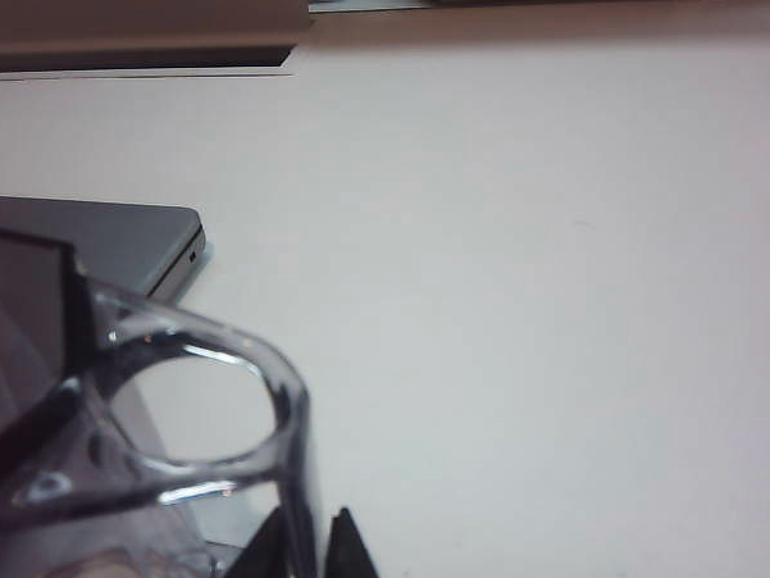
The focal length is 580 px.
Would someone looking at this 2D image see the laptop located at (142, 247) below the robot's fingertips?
no
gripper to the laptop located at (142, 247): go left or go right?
left
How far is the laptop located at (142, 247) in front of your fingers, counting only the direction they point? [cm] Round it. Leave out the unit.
15
